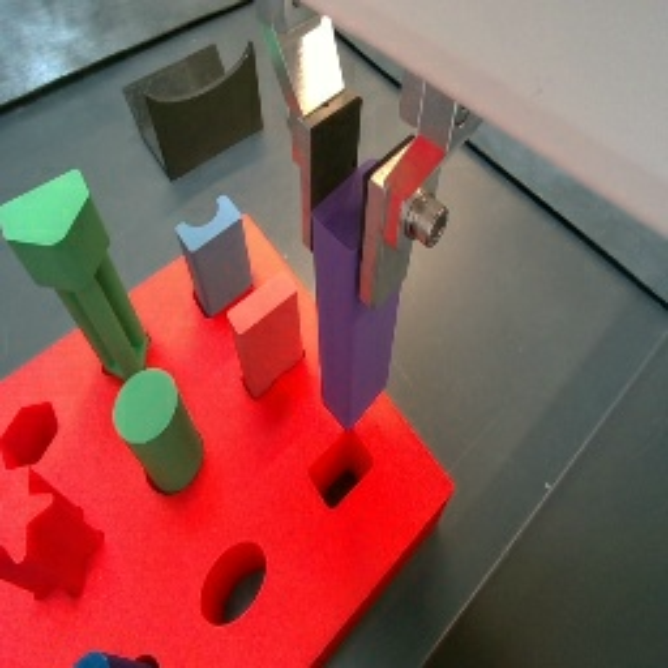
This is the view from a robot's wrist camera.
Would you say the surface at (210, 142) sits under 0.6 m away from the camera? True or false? True
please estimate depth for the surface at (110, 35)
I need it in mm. Roughly 547 mm.
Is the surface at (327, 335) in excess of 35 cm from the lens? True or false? False
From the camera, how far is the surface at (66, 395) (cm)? It's 26.7 cm away.
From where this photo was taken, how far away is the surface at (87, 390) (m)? About 0.269 m from the camera.
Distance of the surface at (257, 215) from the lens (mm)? Approximately 415 mm.
